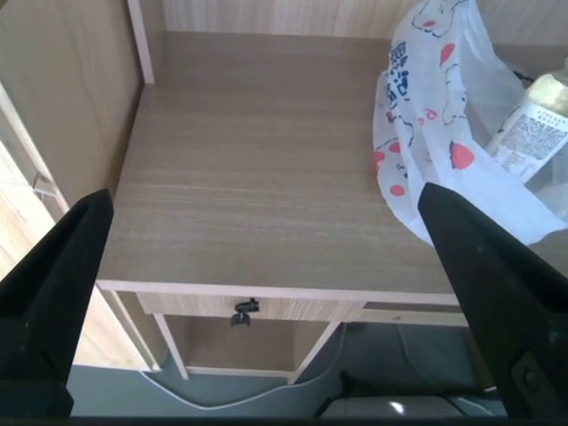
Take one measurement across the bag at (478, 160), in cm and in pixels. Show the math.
True size ≈ 29.2 cm
Edges: (391, 49), (539, 239)
Size in the image = sqrt((539 - 391)^2 + (239 - 49)^2) = 241 px
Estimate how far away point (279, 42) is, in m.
0.684
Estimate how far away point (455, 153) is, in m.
0.407
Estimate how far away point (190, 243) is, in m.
0.457
